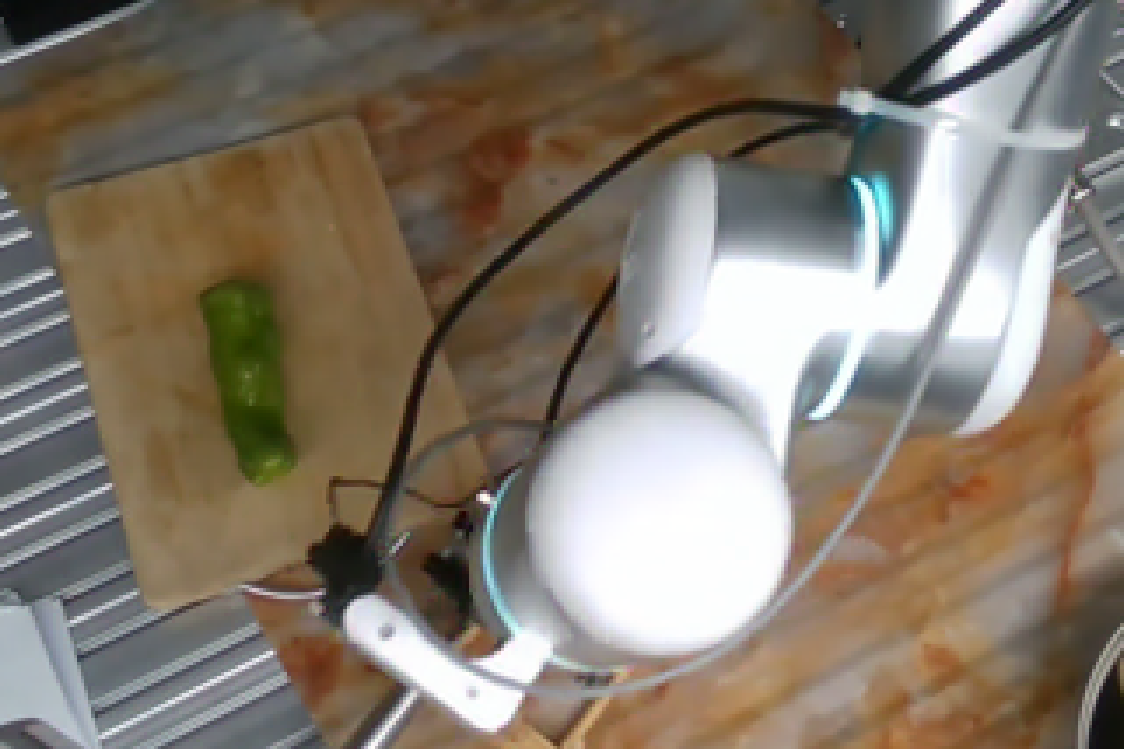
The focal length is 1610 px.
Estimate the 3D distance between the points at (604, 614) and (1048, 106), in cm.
24.9
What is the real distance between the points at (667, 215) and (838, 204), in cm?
6.9
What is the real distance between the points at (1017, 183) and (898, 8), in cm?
7.9
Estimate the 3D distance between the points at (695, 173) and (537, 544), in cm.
16.6
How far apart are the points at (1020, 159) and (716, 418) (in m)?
0.164
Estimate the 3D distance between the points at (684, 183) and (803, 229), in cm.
4.8
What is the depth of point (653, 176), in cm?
61.2
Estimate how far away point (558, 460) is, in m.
0.524
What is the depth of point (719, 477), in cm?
52.4
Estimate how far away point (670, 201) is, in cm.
60.3
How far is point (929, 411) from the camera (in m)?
0.638
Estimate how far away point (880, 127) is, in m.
0.624
